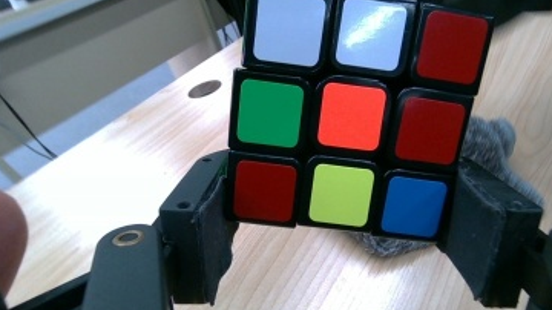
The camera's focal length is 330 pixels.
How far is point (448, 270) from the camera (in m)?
0.189
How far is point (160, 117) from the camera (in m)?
0.431
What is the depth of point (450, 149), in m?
0.086
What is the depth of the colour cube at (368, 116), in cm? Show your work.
Actual size: about 6.0 cm
Edges: (232, 95), (463, 131)
Apparent size = sqrt((463 - 232)^2 + (131 - 95)^2) = 234 px
Distance = focal length * actual size / apparent size = 330 * 6.0 / 234 = 8.5 cm
